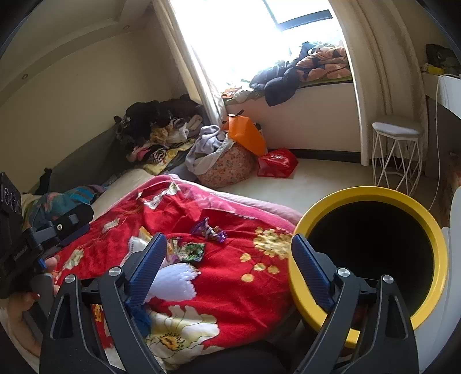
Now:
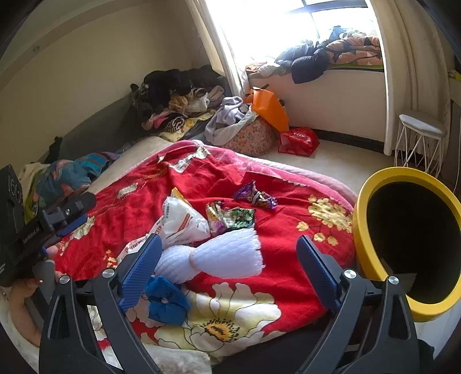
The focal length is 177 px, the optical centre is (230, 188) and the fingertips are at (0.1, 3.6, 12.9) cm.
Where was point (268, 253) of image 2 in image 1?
[209, 282]
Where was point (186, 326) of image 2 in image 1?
[148, 338]
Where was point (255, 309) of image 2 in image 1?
[198, 327]
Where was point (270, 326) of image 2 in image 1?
[208, 341]
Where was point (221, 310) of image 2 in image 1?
[172, 326]
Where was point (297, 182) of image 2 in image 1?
[247, 215]
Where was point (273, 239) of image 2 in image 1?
[217, 269]
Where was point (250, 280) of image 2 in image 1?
[196, 304]
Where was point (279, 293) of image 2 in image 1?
[220, 315]
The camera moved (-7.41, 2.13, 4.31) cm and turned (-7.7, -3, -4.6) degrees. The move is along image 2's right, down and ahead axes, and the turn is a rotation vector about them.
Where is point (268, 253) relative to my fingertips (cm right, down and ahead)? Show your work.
Same point in image 1: (209, 282)
Lens distortion: too large to triangulate
Estimated depth ~ 21.2 cm
Right of the camera ~ 4.9 cm
Down from the camera ~ 8.3 cm
From the fingertips = (right, down, depth) - fingertips = (4.9, 8.3, 21.2) - (0.1, 3.6, 12.9) = (4.8, 4.7, 8.3) cm
Is that point where the fingertips would close? no
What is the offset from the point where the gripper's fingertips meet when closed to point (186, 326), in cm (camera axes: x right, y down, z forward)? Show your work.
Same point in image 1: (148, 338)
Lens distortion: too large to triangulate
Estimated depth ~ 15.8 cm
Right of the camera ~ -5.2 cm
Down from the camera ~ 16.3 cm
From the fingertips = (right, down, depth) - fingertips = (-5.2, 16.3, 15.8) - (0.1, 3.6, 12.9) = (-5.3, 12.7, 2.9) cm
Is that point where the fingertips would close? no
